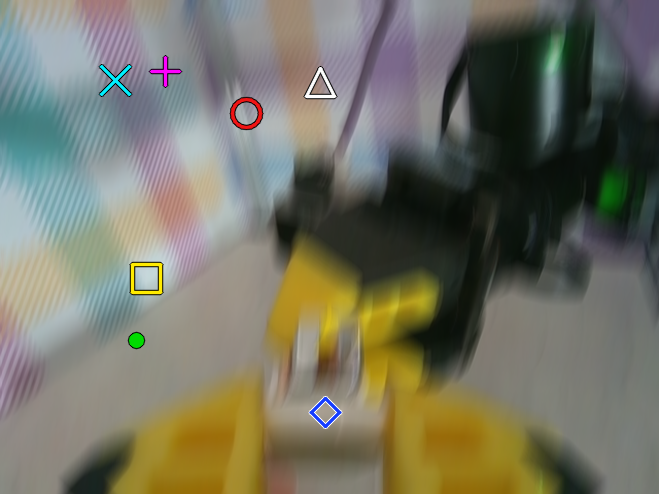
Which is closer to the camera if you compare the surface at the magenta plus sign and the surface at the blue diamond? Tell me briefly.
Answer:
The surface at the blue diamond is closest.
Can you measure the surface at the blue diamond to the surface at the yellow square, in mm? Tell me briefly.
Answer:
~694 millimeters
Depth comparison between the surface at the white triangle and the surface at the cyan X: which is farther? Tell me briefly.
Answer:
The surface at the white triangle sits farther back.
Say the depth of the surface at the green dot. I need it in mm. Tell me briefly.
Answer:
It's about 592 millimeters away.
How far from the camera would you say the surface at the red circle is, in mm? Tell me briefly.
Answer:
Estimated at 849 millimeters.
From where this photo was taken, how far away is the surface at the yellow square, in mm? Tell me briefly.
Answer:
Looks like 697 millimeters.
